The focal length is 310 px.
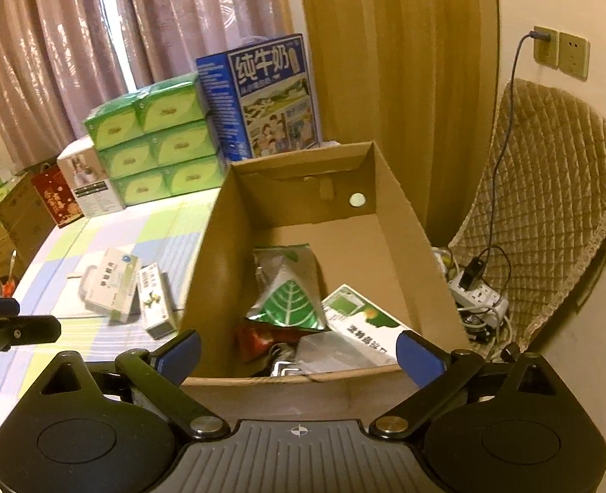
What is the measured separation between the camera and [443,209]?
0.92 m

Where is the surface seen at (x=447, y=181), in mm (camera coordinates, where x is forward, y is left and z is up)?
(853, -427, 194)

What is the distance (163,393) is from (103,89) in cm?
173.7

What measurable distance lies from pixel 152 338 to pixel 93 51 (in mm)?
1535

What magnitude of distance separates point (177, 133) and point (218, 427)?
612 mm

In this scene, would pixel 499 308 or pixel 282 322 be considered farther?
pixel 499 308

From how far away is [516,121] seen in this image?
0.56m

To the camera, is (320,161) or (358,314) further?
(320,161)

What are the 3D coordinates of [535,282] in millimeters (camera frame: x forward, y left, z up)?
(553, -510, -74)

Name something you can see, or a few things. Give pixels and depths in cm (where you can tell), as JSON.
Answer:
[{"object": "green leaf-print pouch", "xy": [291, 299], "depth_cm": 33.1}, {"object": "power strip", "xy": [479, 297], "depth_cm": 64.3}, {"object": "quilted chair", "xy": [553, 219], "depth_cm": 49.3}, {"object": "open cardboard box", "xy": [401, 223]}]

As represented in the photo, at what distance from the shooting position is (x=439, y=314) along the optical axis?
0.24m

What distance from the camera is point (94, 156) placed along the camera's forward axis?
1.854 ft

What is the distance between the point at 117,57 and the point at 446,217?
1591mm

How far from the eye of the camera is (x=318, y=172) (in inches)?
17.66

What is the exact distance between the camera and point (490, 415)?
0.172 ft

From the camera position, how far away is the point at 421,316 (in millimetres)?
300

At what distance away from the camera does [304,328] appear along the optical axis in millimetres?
312

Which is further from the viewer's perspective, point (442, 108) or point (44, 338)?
point (442, 108)
